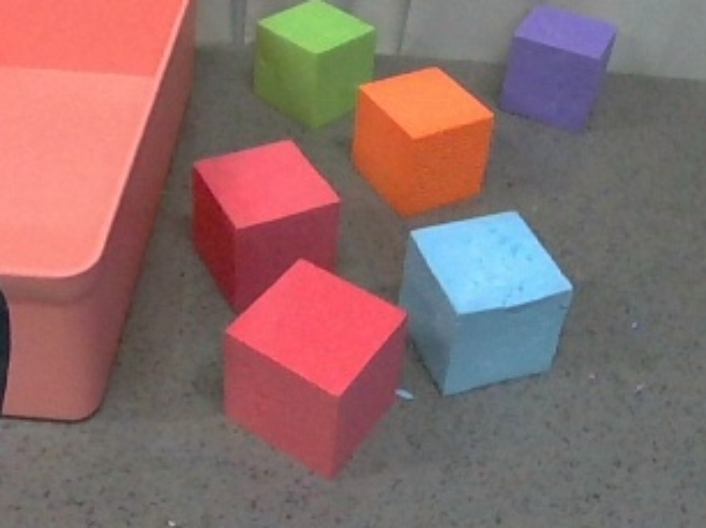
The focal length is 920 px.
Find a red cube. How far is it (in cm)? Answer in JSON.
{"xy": [314, 353], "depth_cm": 39.0}
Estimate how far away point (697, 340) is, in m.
0.492
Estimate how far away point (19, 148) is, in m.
0.598
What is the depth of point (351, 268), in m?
0.524
